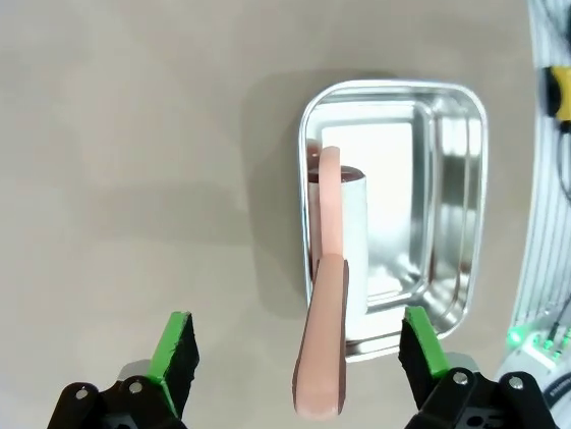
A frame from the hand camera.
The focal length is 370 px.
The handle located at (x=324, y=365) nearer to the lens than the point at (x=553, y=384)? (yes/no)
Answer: yes
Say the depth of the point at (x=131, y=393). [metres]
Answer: 0.091
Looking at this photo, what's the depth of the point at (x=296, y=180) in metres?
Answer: 0.259
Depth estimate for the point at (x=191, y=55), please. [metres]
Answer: 0.224
